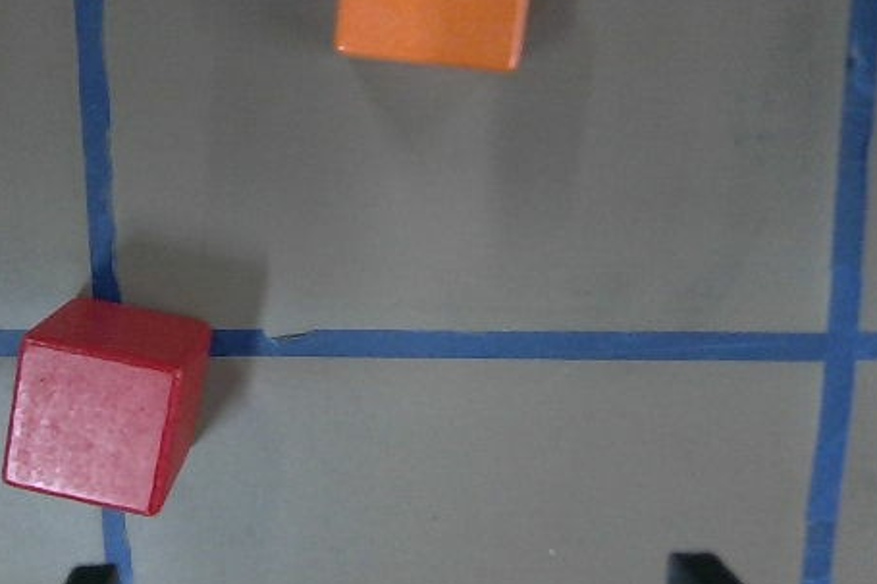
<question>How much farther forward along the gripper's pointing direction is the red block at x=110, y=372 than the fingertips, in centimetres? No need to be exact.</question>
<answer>10 cm</answer>
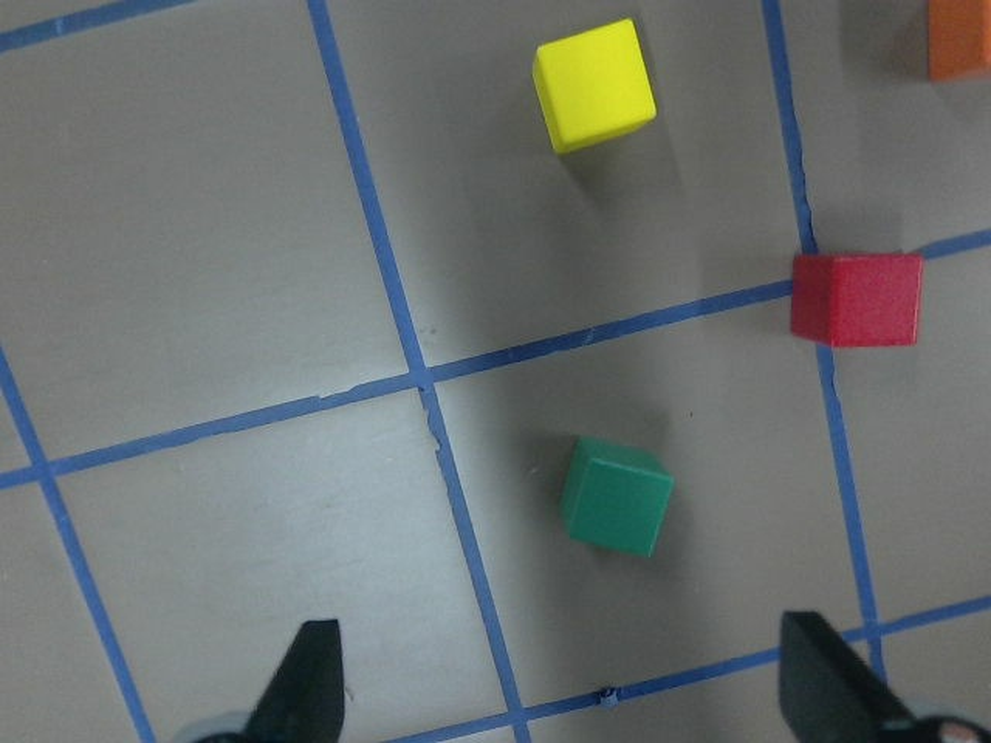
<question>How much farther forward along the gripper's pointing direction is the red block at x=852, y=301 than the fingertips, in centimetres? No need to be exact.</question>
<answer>23 cm</answer>
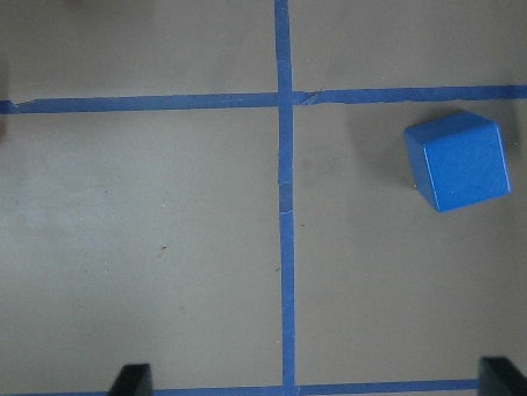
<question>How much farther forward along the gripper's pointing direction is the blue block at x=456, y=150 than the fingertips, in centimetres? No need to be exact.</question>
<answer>18 cm</answer>
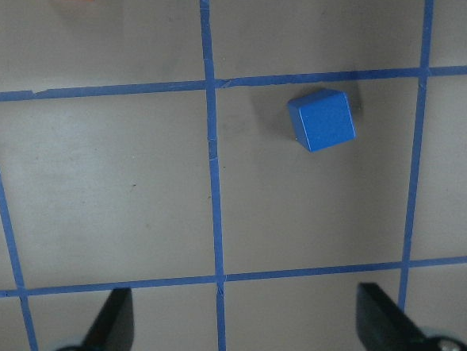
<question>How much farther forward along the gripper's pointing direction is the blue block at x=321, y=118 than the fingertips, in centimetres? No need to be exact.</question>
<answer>21 cm</answer>
